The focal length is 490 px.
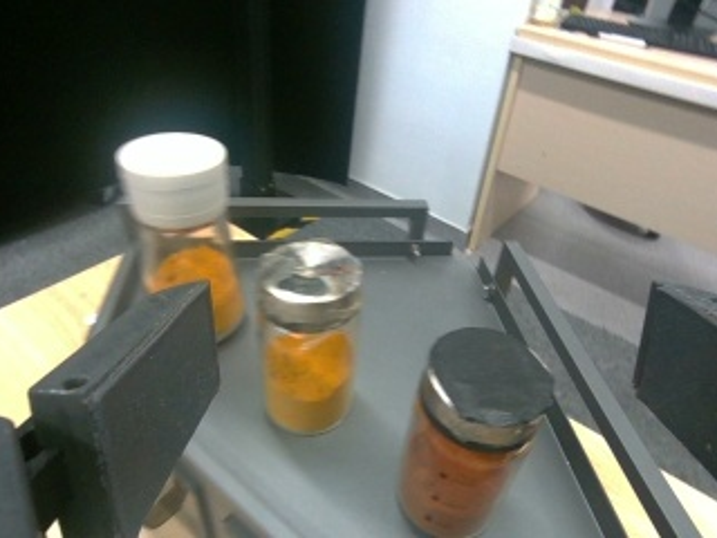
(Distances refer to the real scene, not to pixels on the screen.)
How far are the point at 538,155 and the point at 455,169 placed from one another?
1.192ft

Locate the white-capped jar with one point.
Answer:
(178, 232)

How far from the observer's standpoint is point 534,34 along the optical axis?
1.562 meters

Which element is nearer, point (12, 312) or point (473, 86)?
point (12, 312)

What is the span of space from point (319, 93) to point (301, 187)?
421mm

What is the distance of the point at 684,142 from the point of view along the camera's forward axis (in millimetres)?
1342

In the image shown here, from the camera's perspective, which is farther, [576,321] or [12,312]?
[576,321]

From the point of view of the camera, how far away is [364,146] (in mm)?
2268

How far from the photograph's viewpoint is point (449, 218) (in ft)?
6.866

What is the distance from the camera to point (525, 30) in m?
1.580

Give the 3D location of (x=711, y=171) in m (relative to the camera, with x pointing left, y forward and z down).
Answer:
(-0.996, 1.317, -0.275)

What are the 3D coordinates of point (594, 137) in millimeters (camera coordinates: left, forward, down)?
(-764, 1532, -424)

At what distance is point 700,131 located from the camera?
1.304 meters

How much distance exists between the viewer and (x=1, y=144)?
1.597m

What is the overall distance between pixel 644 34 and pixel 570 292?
0.917 meters

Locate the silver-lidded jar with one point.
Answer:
(308, 335)

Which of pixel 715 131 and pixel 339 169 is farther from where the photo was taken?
pixel 339 169

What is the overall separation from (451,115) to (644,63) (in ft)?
2.297

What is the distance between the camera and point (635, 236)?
7.181 ft

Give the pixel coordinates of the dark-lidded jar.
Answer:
[473,433]
